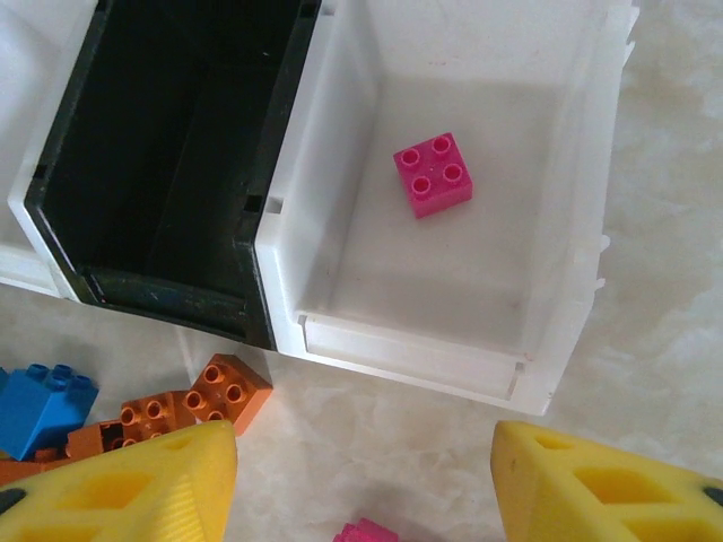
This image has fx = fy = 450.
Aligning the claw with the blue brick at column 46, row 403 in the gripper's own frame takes 16.7 cm left and 9.0 cm down.
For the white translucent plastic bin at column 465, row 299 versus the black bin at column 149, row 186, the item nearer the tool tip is the white translucent plastic bin.
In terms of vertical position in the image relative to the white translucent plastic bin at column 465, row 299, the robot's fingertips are further down.
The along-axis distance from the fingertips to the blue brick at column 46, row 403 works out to 11.3 cm.
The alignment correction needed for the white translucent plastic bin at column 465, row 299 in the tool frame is 5.3 cm right and 3.6 cm down.
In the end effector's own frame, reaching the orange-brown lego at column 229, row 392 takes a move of 6.6 cm left, 7.6 cm down and 10.6 cm forward.
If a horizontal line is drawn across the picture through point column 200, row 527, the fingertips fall above it.
